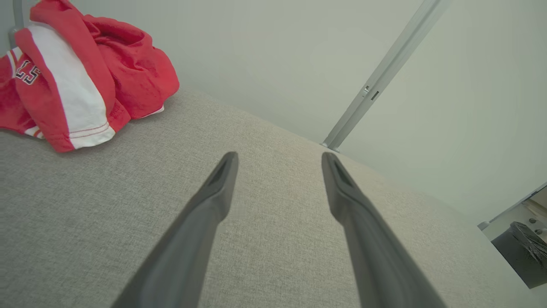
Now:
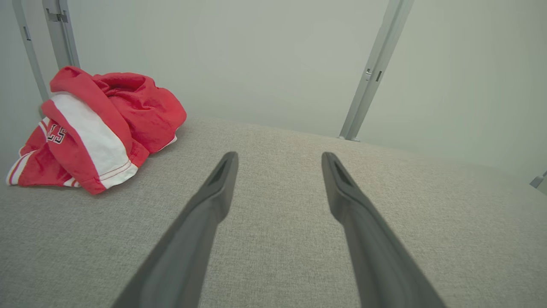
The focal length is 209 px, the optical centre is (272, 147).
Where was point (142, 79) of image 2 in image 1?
[141, 35]
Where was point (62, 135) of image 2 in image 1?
[34, 75]
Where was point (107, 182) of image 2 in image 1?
[77, 141]
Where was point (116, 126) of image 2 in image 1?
[101, 81]
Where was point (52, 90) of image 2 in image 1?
[31, 18]
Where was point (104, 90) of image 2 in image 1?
[94, 36]
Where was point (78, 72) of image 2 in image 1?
[68, 7]
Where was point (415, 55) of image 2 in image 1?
[413, 86]
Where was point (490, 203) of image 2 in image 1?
[446, 241]
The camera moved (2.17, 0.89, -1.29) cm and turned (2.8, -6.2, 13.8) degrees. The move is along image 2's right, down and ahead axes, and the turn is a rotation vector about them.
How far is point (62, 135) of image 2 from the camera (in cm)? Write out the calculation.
In image 1: (34, 75)
Lens distortion: too large to triangulate
Estimated depth ≈ 23.9 cm
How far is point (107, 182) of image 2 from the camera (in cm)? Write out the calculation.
In image 1: (77, 141)
Lens distortion: too large to triangulate
Estimated depth ≈ 23.5 cm
